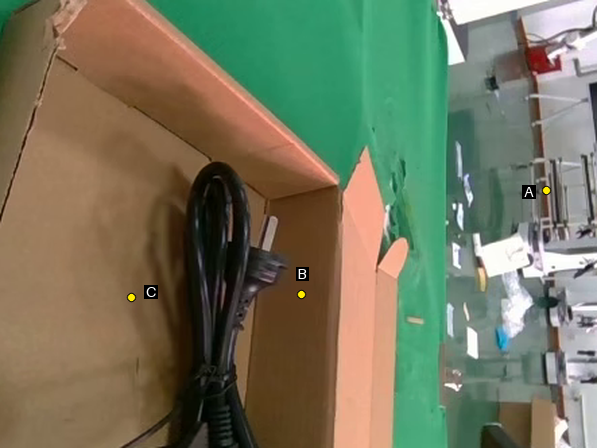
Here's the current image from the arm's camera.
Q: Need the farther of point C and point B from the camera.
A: Point B
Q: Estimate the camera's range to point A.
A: 622.4 centimeters
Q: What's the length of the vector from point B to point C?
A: 9.9 centimeters
